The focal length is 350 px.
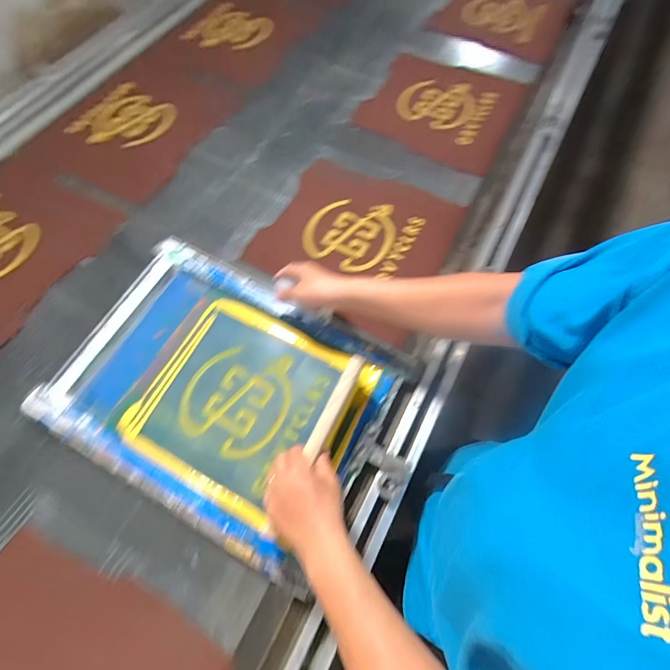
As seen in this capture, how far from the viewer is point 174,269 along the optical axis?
2.323 feet

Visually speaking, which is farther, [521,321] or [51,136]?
[51,136]

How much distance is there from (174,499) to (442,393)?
474mm

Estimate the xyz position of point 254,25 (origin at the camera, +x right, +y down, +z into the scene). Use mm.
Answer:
(-241, -928, 1039)

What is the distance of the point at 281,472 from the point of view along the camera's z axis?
427mm

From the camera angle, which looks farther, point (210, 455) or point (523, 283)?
point (210, 455)

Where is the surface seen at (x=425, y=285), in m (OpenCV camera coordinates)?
(0.127, -0.070, 0.487)

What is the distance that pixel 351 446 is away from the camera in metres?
0.570

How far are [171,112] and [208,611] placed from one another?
1110 mm

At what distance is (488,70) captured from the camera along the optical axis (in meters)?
1.322

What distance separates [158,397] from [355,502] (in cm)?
39.8

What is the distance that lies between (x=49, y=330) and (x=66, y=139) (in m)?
0.605

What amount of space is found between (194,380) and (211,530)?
245 millimetres

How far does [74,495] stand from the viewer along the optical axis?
58.4 centimetres

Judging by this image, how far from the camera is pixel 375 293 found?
20.34 inches

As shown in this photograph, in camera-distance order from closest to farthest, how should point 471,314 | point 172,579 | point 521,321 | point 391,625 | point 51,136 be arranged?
point 391,625
point 521,321
point 471,314
point 172,579
point 51,136

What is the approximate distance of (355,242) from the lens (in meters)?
0.779

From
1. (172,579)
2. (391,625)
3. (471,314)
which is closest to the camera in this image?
(391,625)

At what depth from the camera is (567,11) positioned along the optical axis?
4.304 ft

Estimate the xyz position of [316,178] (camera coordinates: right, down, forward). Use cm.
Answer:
(-4.3, -36.7, 81.3)

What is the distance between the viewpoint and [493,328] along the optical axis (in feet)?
1.468

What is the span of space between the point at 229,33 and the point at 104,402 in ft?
3.990

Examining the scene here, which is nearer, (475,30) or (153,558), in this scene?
(153,558)
